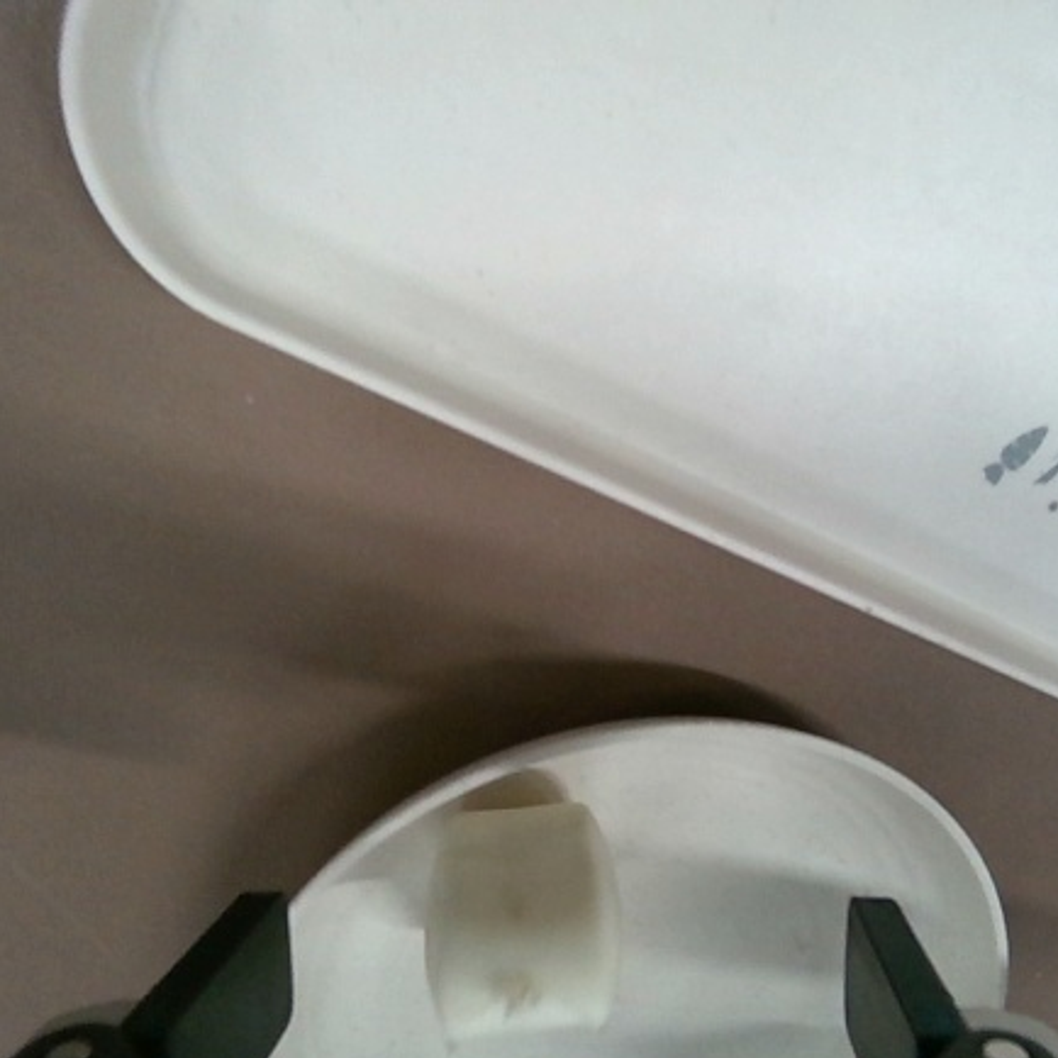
### Hey, how wide's the pale cream bun?
a. 0.8 inches
b. 1.4 inches
c. 2.7 inches
d. 0.4 inches
b

### The pale cream bun — depth?
a. 3.8 inches
b. 2.1 inches
c. 6.9 inches
d. 12.3 inches
c

